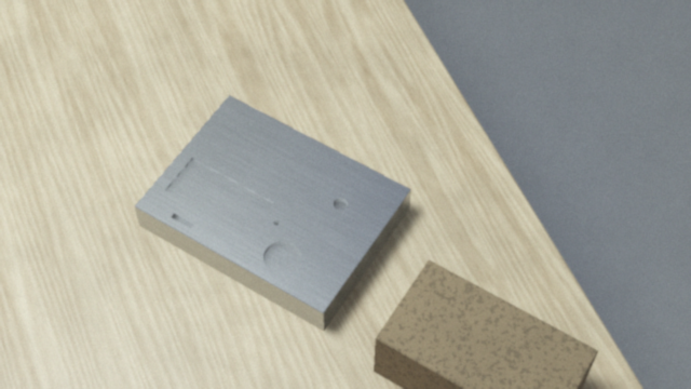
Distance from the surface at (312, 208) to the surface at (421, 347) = 152 millimetres
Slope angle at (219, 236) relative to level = 0°
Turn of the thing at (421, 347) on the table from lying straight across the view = 32°
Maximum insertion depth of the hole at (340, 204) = 6 millimetres
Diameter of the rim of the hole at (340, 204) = 11 millimetres
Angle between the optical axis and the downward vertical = 32°
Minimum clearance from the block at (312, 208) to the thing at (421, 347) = 48 millimetres
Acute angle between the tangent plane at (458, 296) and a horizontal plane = 0°
